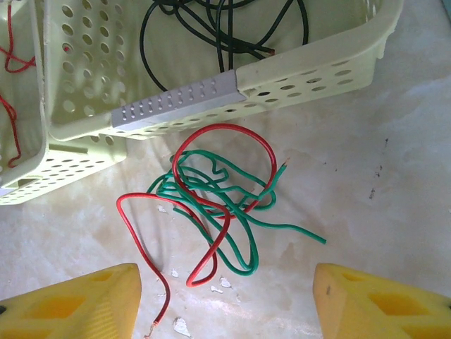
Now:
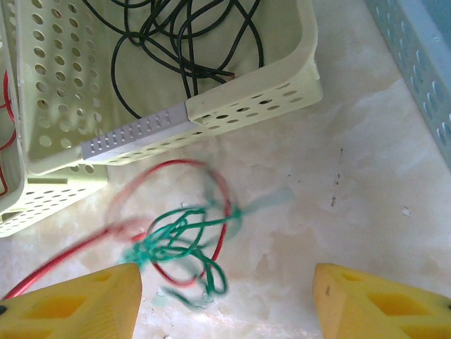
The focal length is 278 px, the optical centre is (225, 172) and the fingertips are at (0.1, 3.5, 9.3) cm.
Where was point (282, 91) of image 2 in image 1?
[337, 69]
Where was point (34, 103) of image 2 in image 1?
[59, 65]
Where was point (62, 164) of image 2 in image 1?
[86, 132]
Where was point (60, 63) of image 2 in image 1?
[87, 25]
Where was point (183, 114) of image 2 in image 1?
[232, 84]
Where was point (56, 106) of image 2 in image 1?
[81, 71]
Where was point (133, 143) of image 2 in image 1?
[170, 113]
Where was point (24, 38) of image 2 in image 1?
out of view
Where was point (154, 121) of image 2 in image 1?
[198, 89]
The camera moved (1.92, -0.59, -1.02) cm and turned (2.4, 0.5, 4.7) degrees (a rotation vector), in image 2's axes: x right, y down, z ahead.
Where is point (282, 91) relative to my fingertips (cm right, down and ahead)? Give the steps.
Same point in image 1: (337, 69)
Lens distortion: small
Without the rotation = (337, 69) rotated by (-2.4, -0.5, -4.7) degrees = (324, 74)
Parallax in x = 324 − 282 = 42 px
Pixels from centre = 324 − 225 = 99 px
Depth = (focal length × move right − pixels from centre × move ahead) ÷ parallax = (278 × 1.92 − 99 × (-1.02)) ÷ 42 = (533.76 − (-100.98)) ÷ 42 = 634.74 ÷ 42 = 15.1 cm
Right of the camera = (x − centre x) × depth ÷ focal length = (282 − 225) × 15.1 ÷ 278 = 3.1 cm
Down from the camera = (y − centre y) × depth ÷ focal length = (91 − 172) × 15.1 ÷ 278 = -4.4 cm
Offset = (right, down, depth) − fingertips = (3.1, -4.4, 15.1) − (0.1, 3.5, 9.3) = (3.0, -7.9, 5.8) cm
Would closing now pinch that exact spot? no
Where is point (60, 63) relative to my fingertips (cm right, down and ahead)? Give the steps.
Same point in image 1: (87, 25)
Lens distortion: small
Without the rotation = (87, 25) rotated by (-2.4, -0.5, -4.7) degrees = (76, 51)
Parallax in x = 76 − 60 = 16 px
Pixels from centre = 76 − 225 = -149 px
Depth = (focal length × move right − pixels from centre × move ahead) ÷ parallax = (278 × 1.92 − (-149) × (-1.02)) ÷ 16 = (533.76 − 151.98) ÷ 16 = 381.78 ÷ 16 = 23.9 cm
Right of the camera ≈ -14.4 cm
Down from the camera ≈ -9.5 cm
Offset = (right, down, depth) − fingertips = (-14.4, -9.5, 23.9) − (0.1, 3.5, 9.3) = (-14.5, -13.0, 14.6) cm
Would closing now pinch that exact spot? no
